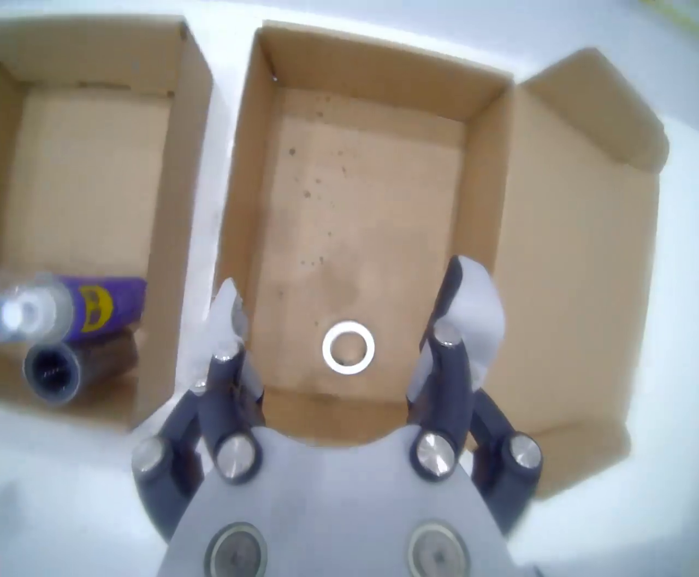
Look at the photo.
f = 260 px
**Question:** Could you estimate how far the spot at pixel [398, 272] is from the camera? (in millimeters)
**Answer:** From the lens, the spot at pixel [398, 272] is about 266 mm away.

**Question:** Please tell me whether the spot at pixel [298, 96] or the spot at pixel [89, 416] is farther from the camera.
**Answer:** In this photo, of the spot at pixel [298, 96] and the spot at pixel [89, 416], the more distant one is the spot at pixel [298, 96].

**Question:** What is the depth value of the spot at pixel [425, 251]? (in millimeters)
**Answer:** From the lens, the spot at pixel [425, 251] is about 268 mm away.

**Question:** What distance is there between the spot at pixel [425, 251] and the spot at pixel [398, 272]? (in millimeters)
**Answer:** The distance of the spot at pixel [425, 251] from the spot at pixel [398, 272] is about 36 mm.

